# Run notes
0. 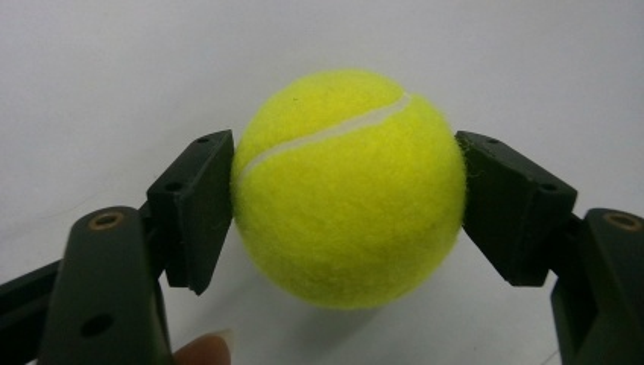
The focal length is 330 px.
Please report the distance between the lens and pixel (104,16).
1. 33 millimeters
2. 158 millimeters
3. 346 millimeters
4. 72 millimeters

2

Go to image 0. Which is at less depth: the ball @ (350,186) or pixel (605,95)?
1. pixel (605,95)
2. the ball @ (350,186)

2

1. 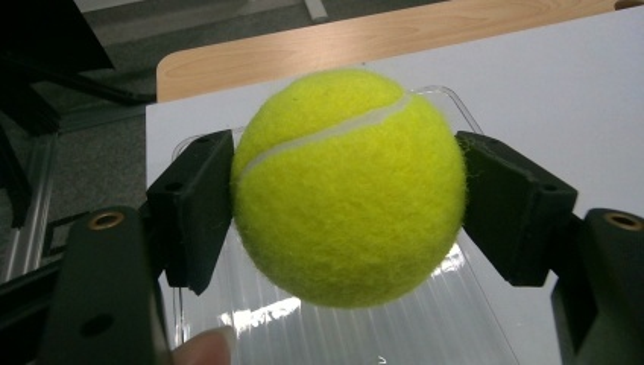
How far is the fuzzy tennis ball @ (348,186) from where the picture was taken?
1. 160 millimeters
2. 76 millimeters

2

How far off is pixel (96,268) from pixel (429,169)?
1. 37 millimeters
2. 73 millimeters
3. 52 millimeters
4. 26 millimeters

2

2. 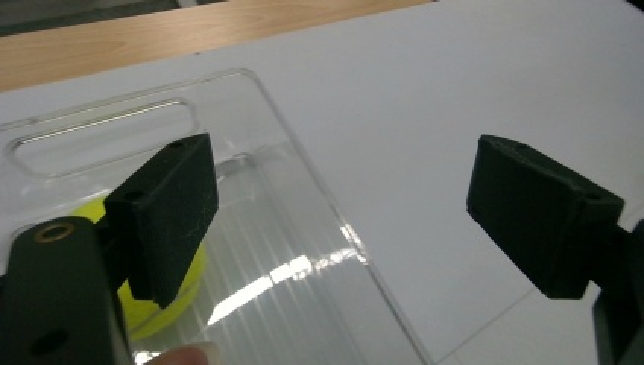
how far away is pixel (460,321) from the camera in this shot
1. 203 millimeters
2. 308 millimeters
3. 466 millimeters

1

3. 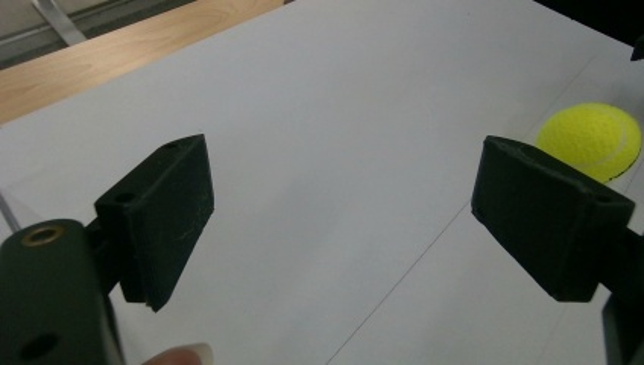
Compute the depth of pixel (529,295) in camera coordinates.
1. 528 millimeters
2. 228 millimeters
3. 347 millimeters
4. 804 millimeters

2

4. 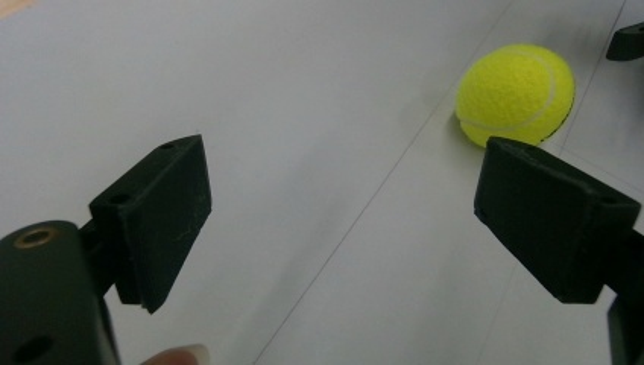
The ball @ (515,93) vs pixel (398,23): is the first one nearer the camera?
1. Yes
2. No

1

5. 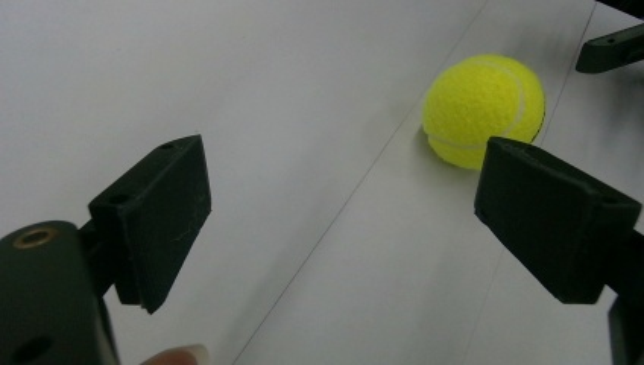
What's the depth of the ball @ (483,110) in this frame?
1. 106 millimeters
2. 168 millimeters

2

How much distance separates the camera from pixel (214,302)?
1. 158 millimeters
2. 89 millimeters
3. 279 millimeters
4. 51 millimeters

1

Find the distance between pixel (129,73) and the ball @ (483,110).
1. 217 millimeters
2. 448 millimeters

1

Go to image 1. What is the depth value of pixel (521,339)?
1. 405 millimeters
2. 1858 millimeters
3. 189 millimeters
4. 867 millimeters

3

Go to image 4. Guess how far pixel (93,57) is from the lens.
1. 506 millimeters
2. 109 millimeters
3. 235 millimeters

3

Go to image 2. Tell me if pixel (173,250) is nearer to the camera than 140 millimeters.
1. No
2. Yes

2

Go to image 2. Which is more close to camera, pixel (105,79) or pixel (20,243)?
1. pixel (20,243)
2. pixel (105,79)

1

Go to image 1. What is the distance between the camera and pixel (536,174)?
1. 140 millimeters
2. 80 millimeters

2

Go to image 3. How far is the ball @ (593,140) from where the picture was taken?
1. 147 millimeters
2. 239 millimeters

2

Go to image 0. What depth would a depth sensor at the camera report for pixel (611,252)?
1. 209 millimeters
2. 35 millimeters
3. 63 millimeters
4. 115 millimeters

3

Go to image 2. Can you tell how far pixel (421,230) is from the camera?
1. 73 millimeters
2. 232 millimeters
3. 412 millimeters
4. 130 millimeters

2

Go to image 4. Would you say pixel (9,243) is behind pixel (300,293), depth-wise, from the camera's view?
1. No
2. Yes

1

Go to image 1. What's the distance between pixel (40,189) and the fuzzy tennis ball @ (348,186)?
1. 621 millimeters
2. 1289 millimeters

2

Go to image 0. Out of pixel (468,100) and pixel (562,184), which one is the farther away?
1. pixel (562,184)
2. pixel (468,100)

2

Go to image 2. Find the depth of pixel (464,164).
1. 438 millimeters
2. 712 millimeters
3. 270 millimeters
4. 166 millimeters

3

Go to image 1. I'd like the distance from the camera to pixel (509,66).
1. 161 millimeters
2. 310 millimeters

2

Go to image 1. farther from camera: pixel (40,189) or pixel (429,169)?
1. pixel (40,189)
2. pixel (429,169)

1

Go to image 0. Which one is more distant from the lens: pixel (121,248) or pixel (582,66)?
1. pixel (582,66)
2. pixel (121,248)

1

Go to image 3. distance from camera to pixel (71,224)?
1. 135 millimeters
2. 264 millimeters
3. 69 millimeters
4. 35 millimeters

3

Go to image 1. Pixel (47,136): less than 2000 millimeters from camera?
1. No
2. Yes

2

